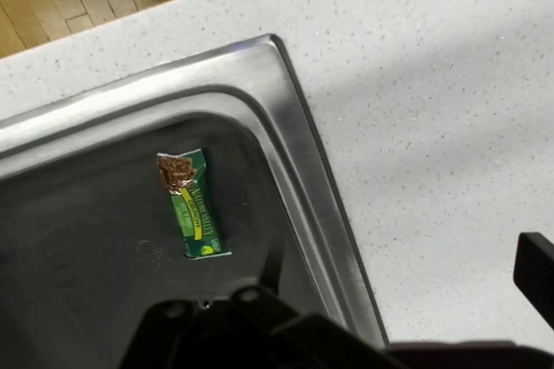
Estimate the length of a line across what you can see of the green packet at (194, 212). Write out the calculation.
Actual span: about 13.0 cm
Opposite edges: (179, 155), (207, 256)
Apparent span = sqrt((207 - 179)^2 + (256 - 155)^2) = 105 px
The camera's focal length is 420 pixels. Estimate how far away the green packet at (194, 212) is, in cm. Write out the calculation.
Depth = focal length * actual span / apparent span = 420 * 13.0 / 105 = 52.0 cm
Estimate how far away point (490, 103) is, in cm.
37.2
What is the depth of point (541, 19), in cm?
34.9
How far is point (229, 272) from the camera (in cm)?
55.1
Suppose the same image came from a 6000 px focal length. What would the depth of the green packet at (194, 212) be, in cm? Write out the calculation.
Depth = focal length * actual span / apparent span = 6000 * 13.0 / 105 = 742.9 cm
